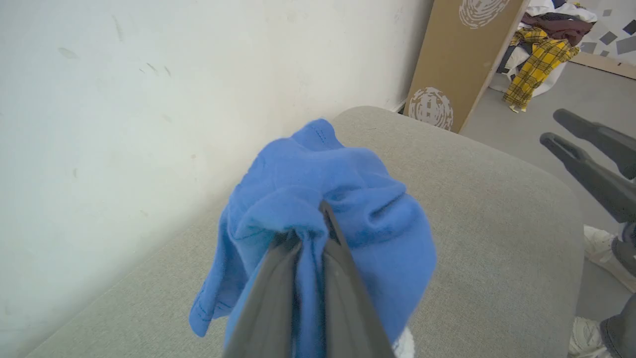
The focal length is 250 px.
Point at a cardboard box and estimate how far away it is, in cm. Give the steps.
Pixel: (471, 29)
Edges: (423, 43), (496, 67)
Size in the image = √((496 - 423)² + (67 - 43)²) = 77 px
Physical size ≈ 25.7 cm
Depth = focal length · physical size / size in the image = 250 · 25.7 / 77 = 83.4 cm
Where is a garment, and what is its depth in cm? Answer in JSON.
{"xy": [553, 51], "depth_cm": 140.3}
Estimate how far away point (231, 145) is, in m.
0.519
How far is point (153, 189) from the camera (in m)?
0.437
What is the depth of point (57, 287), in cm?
38.5
